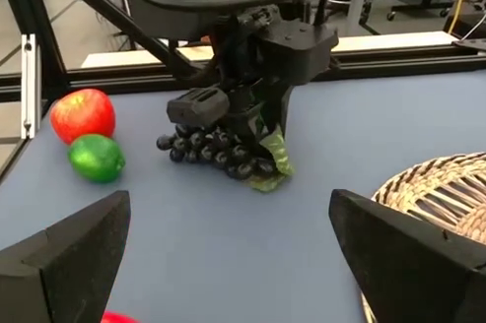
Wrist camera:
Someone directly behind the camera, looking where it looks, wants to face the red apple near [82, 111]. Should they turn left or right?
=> left
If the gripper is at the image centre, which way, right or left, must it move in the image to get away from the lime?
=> right
